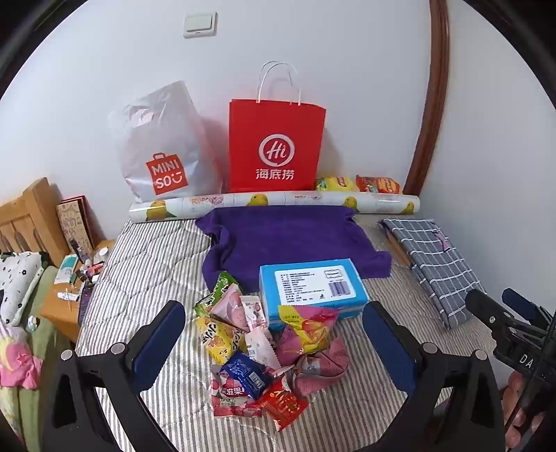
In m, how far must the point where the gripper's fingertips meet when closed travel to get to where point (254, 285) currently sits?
0.23

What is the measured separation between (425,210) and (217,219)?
778 mm

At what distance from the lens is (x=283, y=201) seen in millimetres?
512

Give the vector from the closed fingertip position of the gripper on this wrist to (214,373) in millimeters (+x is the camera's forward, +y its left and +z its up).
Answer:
(83, 71, -123)

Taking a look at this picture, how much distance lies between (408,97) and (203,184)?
2.455 ft

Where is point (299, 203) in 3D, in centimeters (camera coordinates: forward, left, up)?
(52.1, -6.3, 9.5)

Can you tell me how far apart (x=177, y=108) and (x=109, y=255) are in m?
0.35

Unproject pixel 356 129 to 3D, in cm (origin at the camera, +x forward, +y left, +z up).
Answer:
(59.2, -26.9, 36.5)

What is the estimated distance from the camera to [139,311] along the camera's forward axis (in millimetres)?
299

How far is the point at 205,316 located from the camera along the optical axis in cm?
24.6

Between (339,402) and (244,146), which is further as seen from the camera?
(244,146)

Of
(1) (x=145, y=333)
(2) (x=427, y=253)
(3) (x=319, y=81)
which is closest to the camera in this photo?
(1) (x=145, y=333)

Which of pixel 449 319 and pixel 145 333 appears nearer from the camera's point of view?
pixel 145 333

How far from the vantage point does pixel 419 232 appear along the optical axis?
50.0 centimetres

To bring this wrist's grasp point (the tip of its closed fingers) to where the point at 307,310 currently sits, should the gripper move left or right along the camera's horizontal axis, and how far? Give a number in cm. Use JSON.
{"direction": "right", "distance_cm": 4.3}

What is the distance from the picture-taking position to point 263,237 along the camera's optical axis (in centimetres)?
46.4

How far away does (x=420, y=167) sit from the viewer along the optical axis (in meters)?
0.66

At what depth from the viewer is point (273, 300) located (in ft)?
0.93

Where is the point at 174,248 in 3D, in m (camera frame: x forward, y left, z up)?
(0.423, 0.214, -0.015)

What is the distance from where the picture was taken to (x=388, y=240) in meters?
0.51

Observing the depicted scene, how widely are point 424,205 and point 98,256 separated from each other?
4.120 feet

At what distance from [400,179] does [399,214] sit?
0.748ft

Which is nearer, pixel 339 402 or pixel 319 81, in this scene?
pixel 339 402

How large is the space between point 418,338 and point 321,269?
0.23m

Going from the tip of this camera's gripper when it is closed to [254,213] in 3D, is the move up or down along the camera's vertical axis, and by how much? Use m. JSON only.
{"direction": "up", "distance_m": 0.101}

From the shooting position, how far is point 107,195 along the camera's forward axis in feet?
1.87

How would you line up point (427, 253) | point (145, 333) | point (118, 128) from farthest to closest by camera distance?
1. point (427, 253)
2. point (118, 128)
3. point (145, 333)
